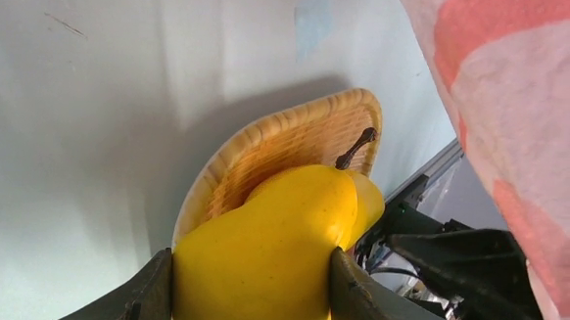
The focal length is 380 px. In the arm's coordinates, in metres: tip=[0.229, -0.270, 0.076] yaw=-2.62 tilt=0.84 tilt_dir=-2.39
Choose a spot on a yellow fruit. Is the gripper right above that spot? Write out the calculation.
Yellow fruit: pixel (261, 279)
Spot straight below the gripper: (251, 254)
Offset right in the picture ~ -0.014 m, ignoring height (the point only appears right of the landing spot because of the viewpoint)
Offset up in the picture ~ 0.012 m, ignoring height (the point only appears below the landing spot because of the viewpoint)
Picture right, in the arm's axes = (cos(yaw), sin(yaw)) = (cos(-2.62), sin(-2.62)) = (-0.867, -0.498)
Picture up, in the arm's axes = (-sin(yaw), cos(yaw)) = (0.498, -0.867)
Move = offset right * picture right + offset up * picture up = -0.014 * (-0.867, -0.498) + 0.012 * (0.498, -0.867) = (0.018, -0.003) m
New position = tip + move = (0.229, -0.270) + (0.018, -0.003) = (0.247, -0.273) m
Length of the move = sqrt(0.018**2 + (-0.003)**2) = 0.018 m
Lined up (within 0.02 m)? 0.018 < 0.02, so yes
